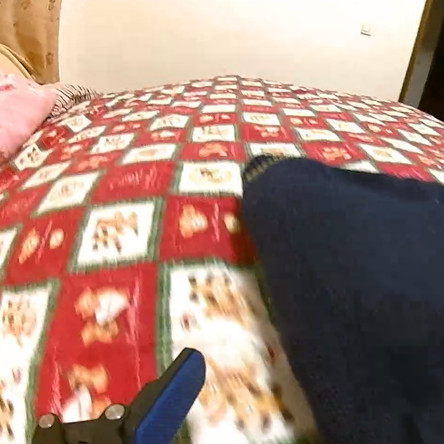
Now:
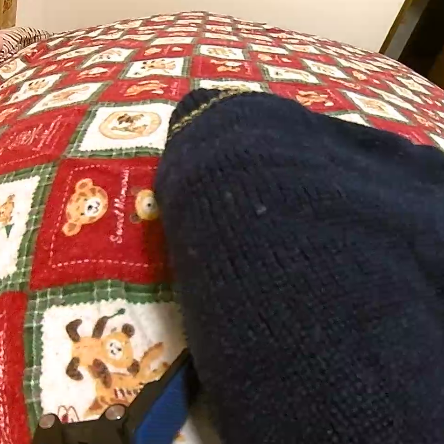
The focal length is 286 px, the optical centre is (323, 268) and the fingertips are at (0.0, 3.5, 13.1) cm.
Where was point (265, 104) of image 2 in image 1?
[302, 164]
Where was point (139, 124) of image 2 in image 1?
[217, 176]
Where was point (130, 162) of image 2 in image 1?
[216, 199]
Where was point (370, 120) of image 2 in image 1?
[380, 167]
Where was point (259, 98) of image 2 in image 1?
[297, 161]
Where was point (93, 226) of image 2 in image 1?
[200, 233]
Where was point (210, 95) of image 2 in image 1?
[264, 160]
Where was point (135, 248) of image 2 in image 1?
[229, 245]
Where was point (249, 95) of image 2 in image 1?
[290, 159]
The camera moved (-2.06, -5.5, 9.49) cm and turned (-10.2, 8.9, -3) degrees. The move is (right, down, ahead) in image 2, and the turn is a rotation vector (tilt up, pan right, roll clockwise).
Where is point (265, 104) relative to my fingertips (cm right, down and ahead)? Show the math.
Match in image 1: (302, 164)
Lens distortion: too large to triangulate
Estimated depth ~ 11.2 cm
Right of the camera ~ -2.6 cm
Down from the camera ~ -7.4 cm
Offset = (right, down, depth) - fingertips = (-2.6, -7.4, 11.2) - (0.0, 3.5, 13.1) = (-2.6, -10.9, -1.9) cm
Between the fingers? no
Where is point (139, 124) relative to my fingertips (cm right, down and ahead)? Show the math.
Match in image 1: (217, 176)
Lens distortion: too large to triangulate
Estimated depth ~ 16.5 cm
Right of the camera ~ -14.0 cm
Down from the camera ~ -11.0 cm
Offset = (right, down, depth) - fingertips = (-14.0, -11.0, 16.5) - (0.0, 3.5, 13.1) = (-14.0, -14.5, 3.4) cm
Between the fingers? no
